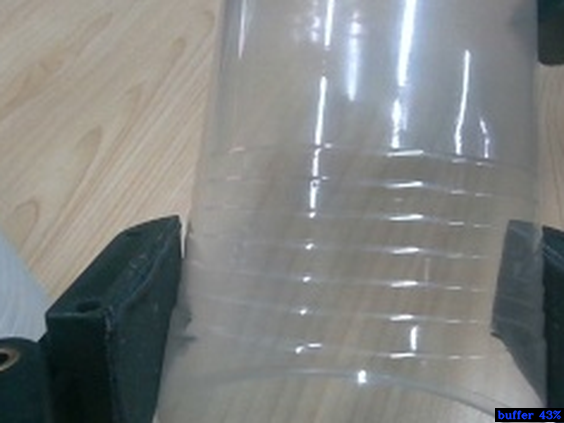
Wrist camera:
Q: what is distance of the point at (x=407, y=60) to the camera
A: roughly 3.1 inches
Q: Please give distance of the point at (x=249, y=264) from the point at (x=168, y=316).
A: roughly 0.8 inches
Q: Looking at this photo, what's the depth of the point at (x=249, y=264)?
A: roughly 3.3 inches
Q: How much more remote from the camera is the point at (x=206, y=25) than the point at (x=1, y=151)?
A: roughly 2.6 inches
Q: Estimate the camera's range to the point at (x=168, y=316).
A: roughly 3.6 inches
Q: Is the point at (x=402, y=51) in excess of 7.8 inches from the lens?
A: no
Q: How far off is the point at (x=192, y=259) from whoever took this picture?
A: roughly 3.7 inches
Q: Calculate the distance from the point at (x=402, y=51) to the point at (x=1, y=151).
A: roughly 9.1 inches
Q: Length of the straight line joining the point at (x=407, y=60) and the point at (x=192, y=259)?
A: roughly 1.9 inches
